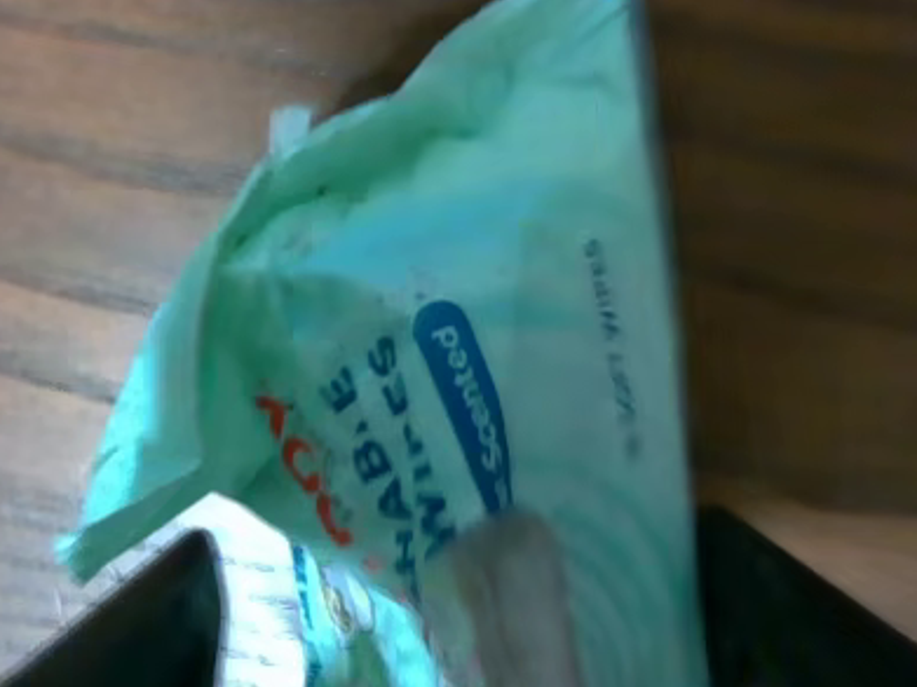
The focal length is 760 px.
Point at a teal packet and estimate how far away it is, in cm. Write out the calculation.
Pixel: (404, 381)
Edge pixels: (122, 393), (678, 341)
Size in the image = sqrt((678 - 122)^2 + (393 - 341)^2) = 558 px
Physical size: about 5.7 cm
Distance from the camera = focal length * physical size / size in the image = 760 * 5.7 / 558 = 7.8 cm
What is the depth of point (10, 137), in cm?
9.9
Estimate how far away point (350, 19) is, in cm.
9.1
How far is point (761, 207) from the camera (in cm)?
9.1
